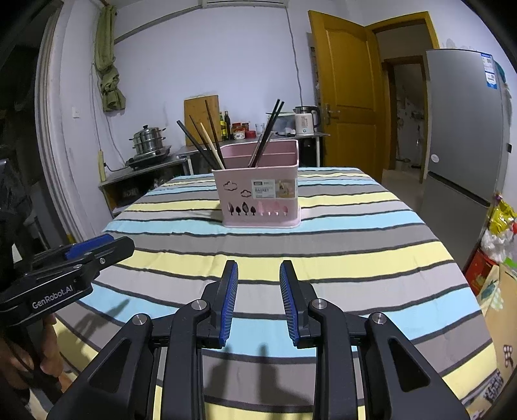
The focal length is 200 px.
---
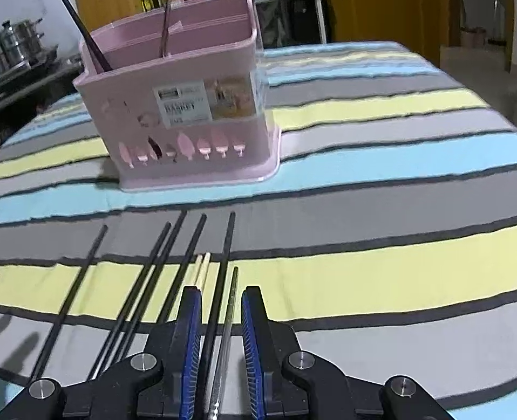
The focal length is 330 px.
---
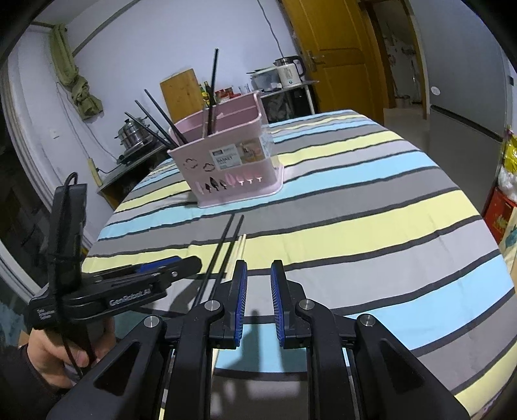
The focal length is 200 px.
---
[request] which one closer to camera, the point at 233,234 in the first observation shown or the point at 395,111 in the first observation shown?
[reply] the point at 233,234 in the first observation shown
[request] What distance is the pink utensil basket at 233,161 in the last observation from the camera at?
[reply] around 10.3 inches
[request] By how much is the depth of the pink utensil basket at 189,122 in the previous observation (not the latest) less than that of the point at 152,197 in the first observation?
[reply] 12.7 inches
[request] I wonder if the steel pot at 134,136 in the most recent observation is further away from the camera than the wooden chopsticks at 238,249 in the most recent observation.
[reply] yes
